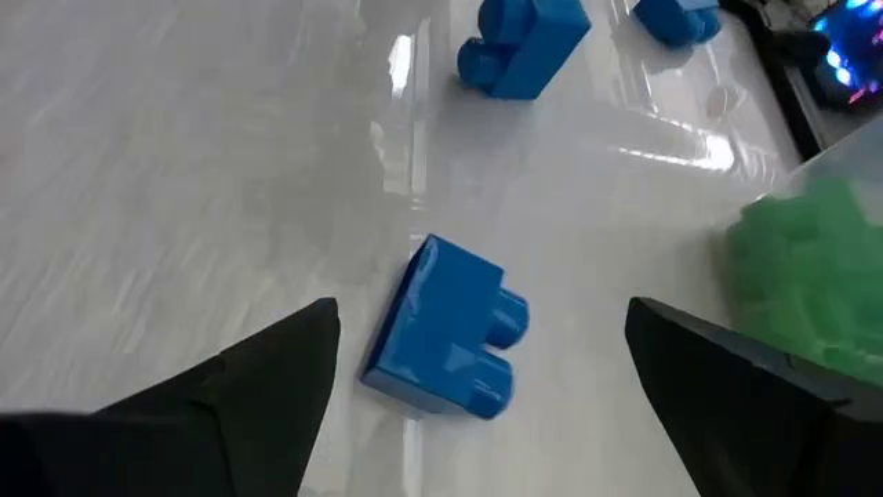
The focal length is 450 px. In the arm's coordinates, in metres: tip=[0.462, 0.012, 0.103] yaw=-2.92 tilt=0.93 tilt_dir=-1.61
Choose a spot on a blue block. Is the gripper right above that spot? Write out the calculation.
Blue block: at (511, 61)
Going straight down, the gripper lands at: (405, 388)
Offset right in the picture ≈ 0.052 m
Offset up in the picture ≈ 0.189 m
Picture right, in the arm's axes = (cos(yaw), sin(yaw)) = (cos(-2.92), sin(-2.92)) = (-0.976, -0.220)
Picture up, in the arm's axes = (-sin(yaw), cos(yaw)) = (0.220, -0.976)
Move = offset right × picture right + offset up × picture up = 0.052 × (-0.976, -0.220) + 0.189 × (0.220, -0.976) = (-0.009, -0.196) m
Goal = tip + move = (0.462, 0.012) + (-0.009, -0.196) = (0.453, -0.184) m
Distance to move = √((-0.009)² + (-0.196)²) = 0.196 m
Lined up (within 0.02 m)? 0.196 ≥ 0.02, so no
